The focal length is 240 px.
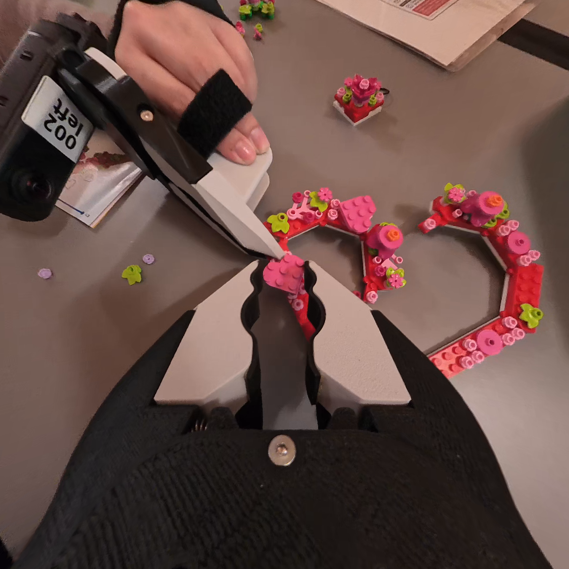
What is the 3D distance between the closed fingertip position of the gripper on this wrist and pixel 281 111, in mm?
171

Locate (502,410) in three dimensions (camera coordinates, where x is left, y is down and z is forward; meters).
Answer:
(-0.138, 0.080, 0.151)

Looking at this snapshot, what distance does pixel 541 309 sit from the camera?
16.8 centimetres

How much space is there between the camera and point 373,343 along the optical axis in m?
0.08

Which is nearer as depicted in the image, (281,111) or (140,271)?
(140,271)

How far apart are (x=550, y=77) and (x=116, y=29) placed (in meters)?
0.37

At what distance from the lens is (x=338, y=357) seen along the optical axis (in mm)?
75

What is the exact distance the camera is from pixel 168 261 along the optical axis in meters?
0.19

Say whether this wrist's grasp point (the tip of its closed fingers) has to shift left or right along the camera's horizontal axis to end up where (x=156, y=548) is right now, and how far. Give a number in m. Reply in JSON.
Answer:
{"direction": "left", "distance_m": 0.020}

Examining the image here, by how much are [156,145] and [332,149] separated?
15.3 centimetres

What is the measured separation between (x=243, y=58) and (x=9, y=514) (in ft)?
1.01

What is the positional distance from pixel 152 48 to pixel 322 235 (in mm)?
145

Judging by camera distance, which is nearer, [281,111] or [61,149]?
[61,149]

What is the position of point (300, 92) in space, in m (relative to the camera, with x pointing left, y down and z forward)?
(-0.015, -0.189, 0.235)

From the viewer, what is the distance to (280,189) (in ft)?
0.67

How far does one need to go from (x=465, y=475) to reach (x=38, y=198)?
0.23 m

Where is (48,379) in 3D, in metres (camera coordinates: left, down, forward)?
(0.163, 0.065, 0.164)

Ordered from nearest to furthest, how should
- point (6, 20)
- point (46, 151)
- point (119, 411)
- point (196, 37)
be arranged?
point (119, 411) → point (196, 37) → point (46, 151) → point (6, 20)

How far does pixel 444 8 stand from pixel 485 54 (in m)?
0.08

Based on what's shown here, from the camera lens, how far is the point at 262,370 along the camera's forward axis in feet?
0.53

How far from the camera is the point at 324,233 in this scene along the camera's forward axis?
0.19 metres

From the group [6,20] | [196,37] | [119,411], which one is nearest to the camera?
[119,411]

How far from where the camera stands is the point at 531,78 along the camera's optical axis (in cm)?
23.1

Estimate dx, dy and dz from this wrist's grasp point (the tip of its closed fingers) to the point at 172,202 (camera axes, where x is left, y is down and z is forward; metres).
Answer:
(0.095, -0.056, 0.050)

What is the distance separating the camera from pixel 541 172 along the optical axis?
0.20 m

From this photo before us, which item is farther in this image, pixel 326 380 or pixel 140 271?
pixel 140 271

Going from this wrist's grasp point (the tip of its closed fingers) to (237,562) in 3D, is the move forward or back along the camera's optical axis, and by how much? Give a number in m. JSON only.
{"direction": "back", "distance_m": 0.116}
